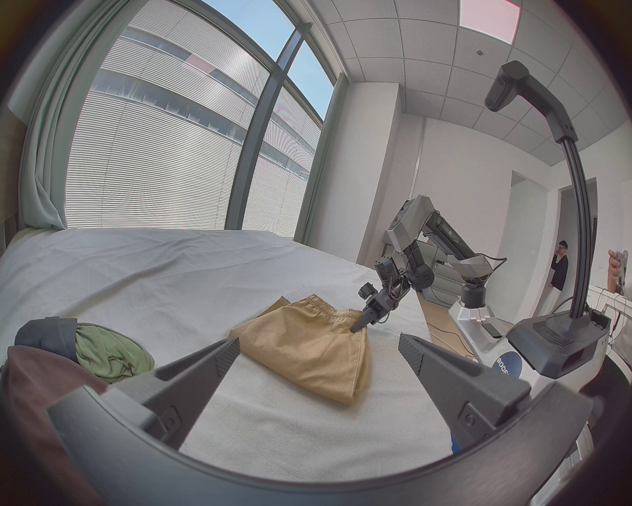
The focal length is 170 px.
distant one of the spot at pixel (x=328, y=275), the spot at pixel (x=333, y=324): the spot at pixel (x=328, y=275)
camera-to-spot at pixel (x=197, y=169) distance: 1031 mm
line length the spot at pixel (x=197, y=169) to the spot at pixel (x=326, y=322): 1363 mm
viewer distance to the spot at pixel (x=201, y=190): 1132 mm
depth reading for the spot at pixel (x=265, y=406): 186 mm
